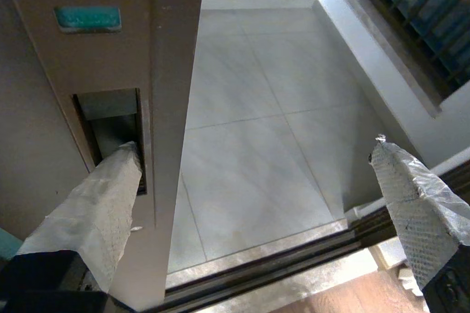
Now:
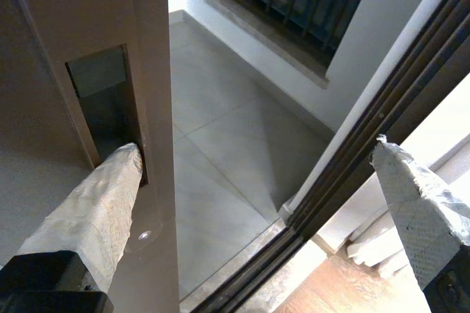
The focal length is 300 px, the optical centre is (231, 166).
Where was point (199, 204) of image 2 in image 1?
[276, 178]
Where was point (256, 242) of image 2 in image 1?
[317, 230]
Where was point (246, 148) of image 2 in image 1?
[333, 146]
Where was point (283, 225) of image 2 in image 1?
[345, 226]
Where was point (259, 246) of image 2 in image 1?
[319, 235]
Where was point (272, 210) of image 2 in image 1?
[340, 209]
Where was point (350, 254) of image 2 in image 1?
[401, 276]
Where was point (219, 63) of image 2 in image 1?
[333, 59]
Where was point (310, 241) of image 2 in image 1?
[367, 249]
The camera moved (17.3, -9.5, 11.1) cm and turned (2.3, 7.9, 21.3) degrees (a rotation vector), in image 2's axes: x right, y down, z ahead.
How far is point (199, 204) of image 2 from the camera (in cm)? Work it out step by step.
Match in image 1: (276, 178)
Lens distortion: small
With the camera's turn undone = (276, 178) rotated by (-2.3, -7.9, -21.3) degrees = (239, 180)
Parallax in x = 239 - 199 = 40 px
Pixels from centre = 239 - 231 = 8 px
Depth = (focal length * move right - pixels from centre * move ahead) / parallax = (300 * 17.3 - 8 * 11.1) / 40 = (5190 - 88.8) / 40 = 5101.2 / 40 = 127.5 cm
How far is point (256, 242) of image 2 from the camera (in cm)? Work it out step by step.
Match in image 1: (317, 230)
Lens distortion: small
With the camera's turn undone = (317, 230) rotated by (-2.3, -7.9, -21.3) degrees = (294, 213)
Parallax in x = 294 - 256 = 38 px
Pixels from centre = 294 - 231 = 63 px
Depth = (focal length * move right - pixels from centre * move ahead) / parallax = (300 * 17.3 - 63 * 11.1) / 38 = (5190 - 699.3) / 38 = 4490.7 / 38 = 118.2 cm
